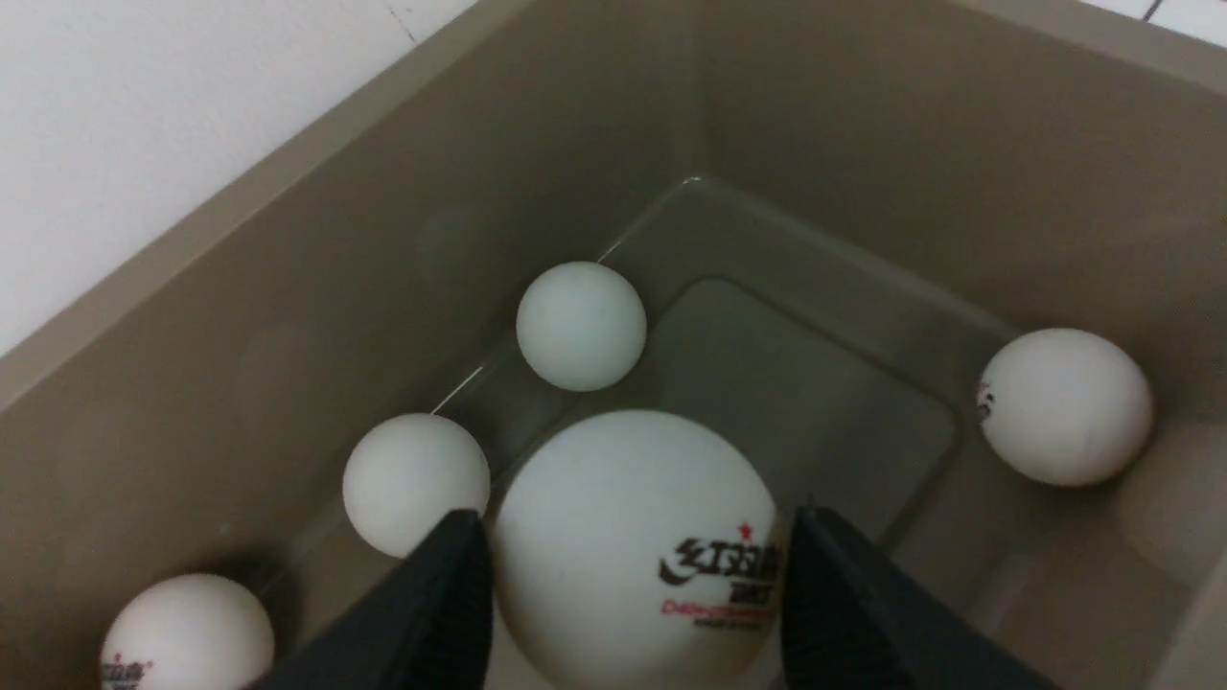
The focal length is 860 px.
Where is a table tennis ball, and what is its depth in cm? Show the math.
Location: (634, 551)
Endpoints: (494, 549), (783, 549)
Size in pixels = 783 - 494 = 289 px
True size: about 3.7 cm
Depth = focal length * true size / size in pixels = 860 * 3.7 / 289 = 11.0 cm
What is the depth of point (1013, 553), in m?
0.235
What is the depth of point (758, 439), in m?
0.271
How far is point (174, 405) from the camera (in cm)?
23.0
